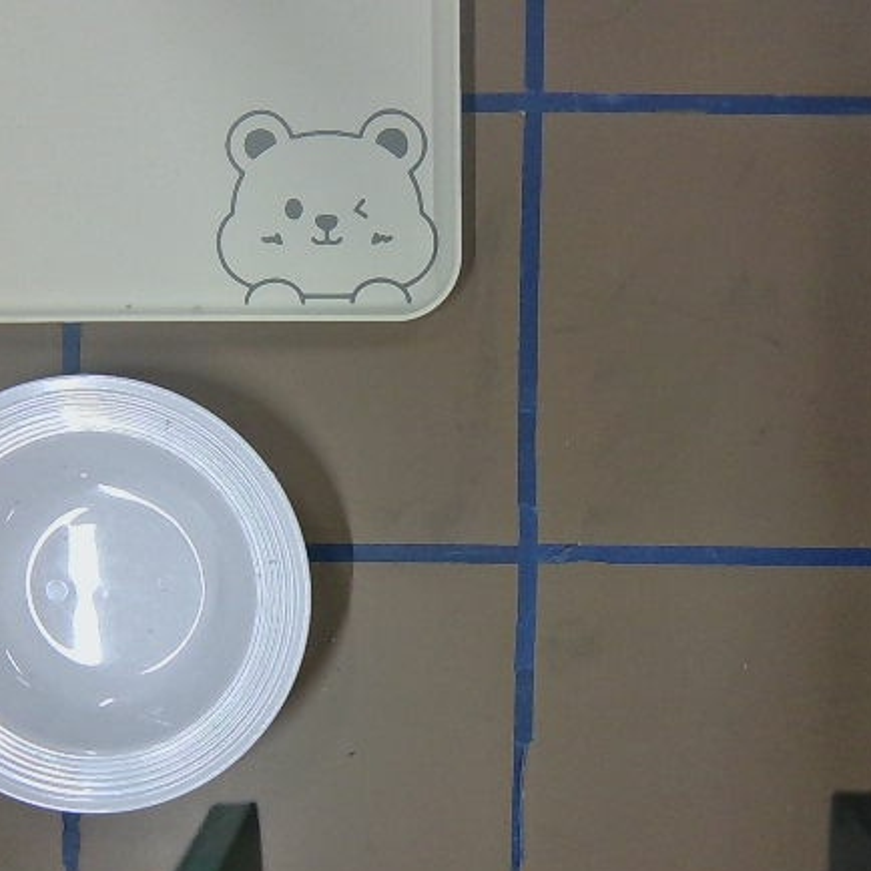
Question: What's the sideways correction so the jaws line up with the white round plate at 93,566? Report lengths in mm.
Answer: 215 left

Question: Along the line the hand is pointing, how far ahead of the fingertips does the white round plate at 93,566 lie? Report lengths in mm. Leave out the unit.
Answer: 338

